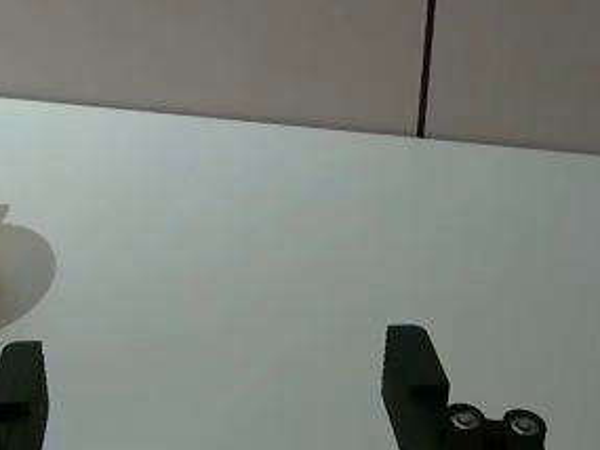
Let me know whether the spot at pixel 363,446 is farther from the camera than 20cm.
Yes.
Distance between the spot at pixel 430,434 and the spot at pixel 9,314 please
~29.7cm.
Is it the spot at pixel 592,257 or the spot at pixel 255,434 that's closer to the camera?
The spot at pixel 255,434.
How do the spot at pixel 375,257 and the spot at pixel 430,434 compare, which is closer to the camera?
The spot at pixel 430,434.
Which is closer to the camera if you compare the spot at pixel 9,314 and the spot at pixel 504,5?
The spot at pixel 9,314.
